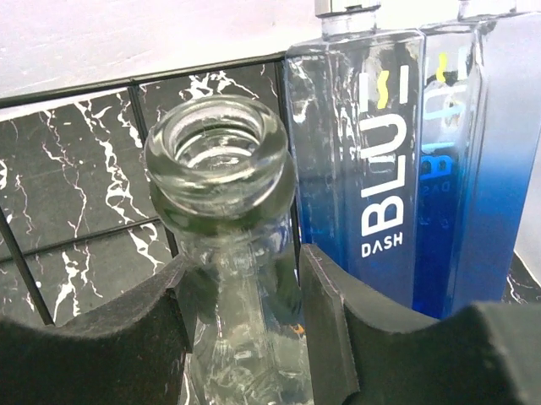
Out of point (x=399, y=118) and point (x=345, y=321), closest to the camera is point (x=345, y=321).
Point (x=42, y=187) is at a depth of thirty-six centimetres.
Looking at point (x=417, y=35) and point (x=112, y=311), the camera sits closer to point (x=112, y=311).
Straight-line distance, point (x=483, y=45) to point (x=417, y=35): five centimetres.
